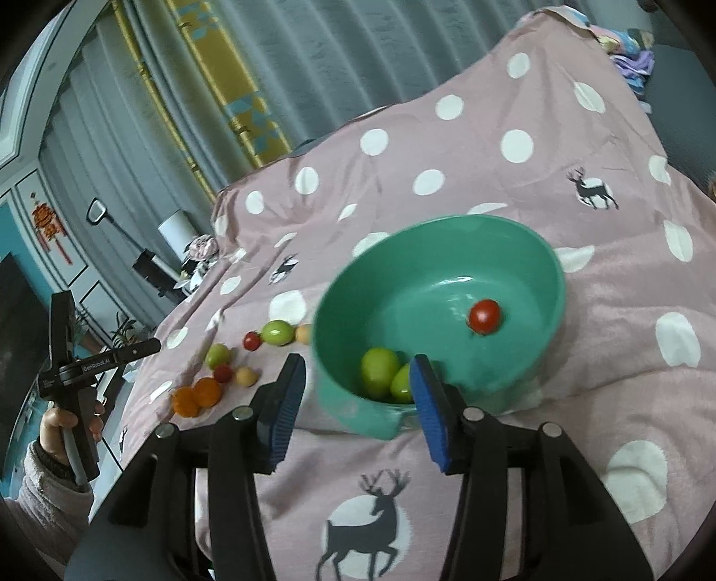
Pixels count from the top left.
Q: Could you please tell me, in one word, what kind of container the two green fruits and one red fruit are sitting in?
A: Bowl
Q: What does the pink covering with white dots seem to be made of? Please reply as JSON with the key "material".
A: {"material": "fabric"}
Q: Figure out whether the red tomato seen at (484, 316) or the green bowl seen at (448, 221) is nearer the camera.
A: the red tomato
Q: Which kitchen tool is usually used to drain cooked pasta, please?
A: A colander
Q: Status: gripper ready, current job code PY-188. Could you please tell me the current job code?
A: PY-188
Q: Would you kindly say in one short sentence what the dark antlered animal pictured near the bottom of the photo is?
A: It is a deer.
